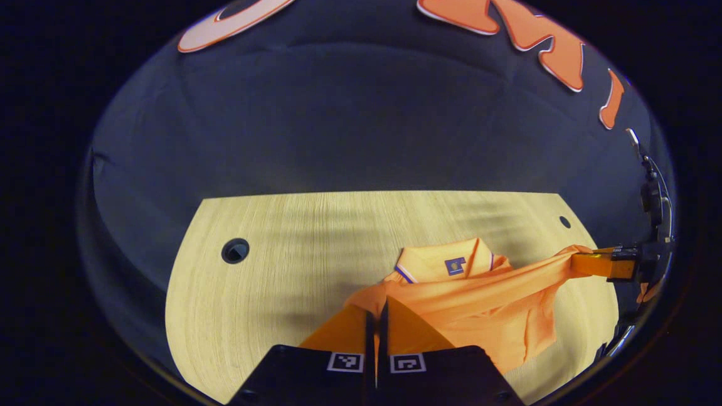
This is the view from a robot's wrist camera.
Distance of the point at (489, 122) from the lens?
24.2 cm.
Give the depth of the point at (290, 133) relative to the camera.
26.3 cm.
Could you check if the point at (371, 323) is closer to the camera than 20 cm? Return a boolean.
True
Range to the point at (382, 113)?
24.4 cm.
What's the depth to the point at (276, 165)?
31.4 cm.
